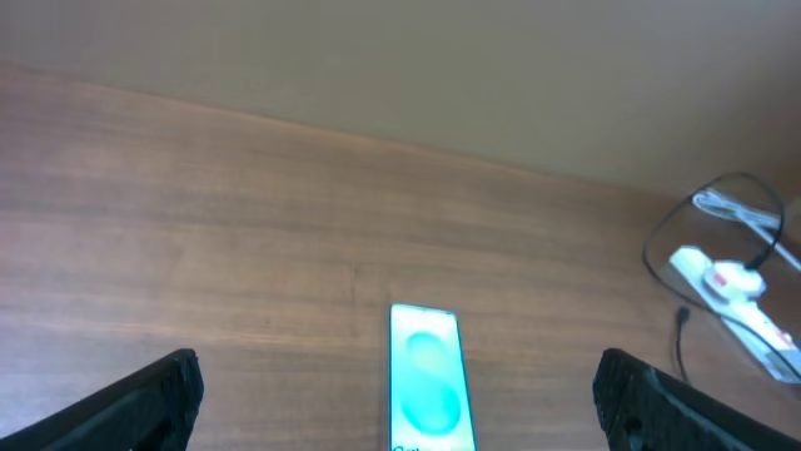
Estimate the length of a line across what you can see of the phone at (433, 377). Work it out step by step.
Real size: about 6.7 cm
Edge pixels: (389, 377), (464, 377)
Size in pixels = 464 - 389 = 75 px
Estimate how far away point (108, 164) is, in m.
0.429
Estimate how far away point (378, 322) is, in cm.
37.9
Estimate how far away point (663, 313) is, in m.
0.519
